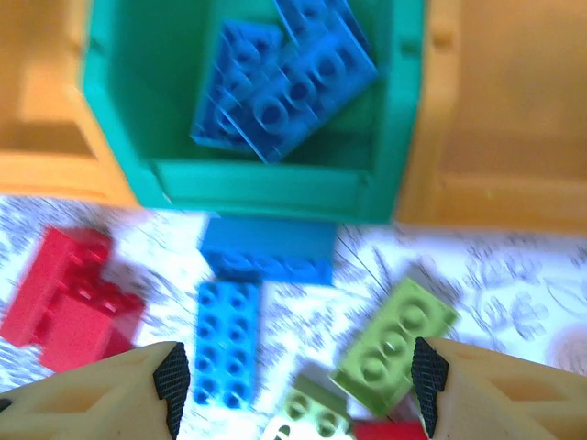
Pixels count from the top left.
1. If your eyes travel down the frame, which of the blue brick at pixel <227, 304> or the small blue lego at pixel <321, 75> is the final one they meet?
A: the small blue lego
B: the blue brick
B
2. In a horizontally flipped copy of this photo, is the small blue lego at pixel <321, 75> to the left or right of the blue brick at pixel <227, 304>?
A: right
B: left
B
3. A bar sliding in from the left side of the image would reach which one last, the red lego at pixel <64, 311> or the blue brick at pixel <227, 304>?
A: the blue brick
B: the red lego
A
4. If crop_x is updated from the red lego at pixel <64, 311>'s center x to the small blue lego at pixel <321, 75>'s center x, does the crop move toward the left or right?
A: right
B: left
A
